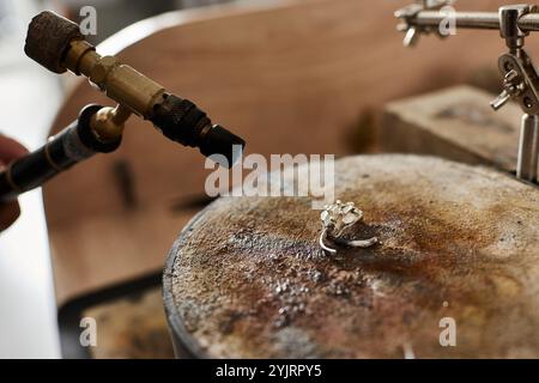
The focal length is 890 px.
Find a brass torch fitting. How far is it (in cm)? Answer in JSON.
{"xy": [114, 78], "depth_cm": 39.6}
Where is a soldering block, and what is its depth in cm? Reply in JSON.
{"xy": [454, 127], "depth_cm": 61.4}
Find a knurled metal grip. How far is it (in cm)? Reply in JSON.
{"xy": [195, 129], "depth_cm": 38.5}
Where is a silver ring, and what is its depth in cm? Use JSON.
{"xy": [339, 225], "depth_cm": 41.1}
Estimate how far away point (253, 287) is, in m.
0.391
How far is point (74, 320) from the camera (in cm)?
63.2
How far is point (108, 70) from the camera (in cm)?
39.7
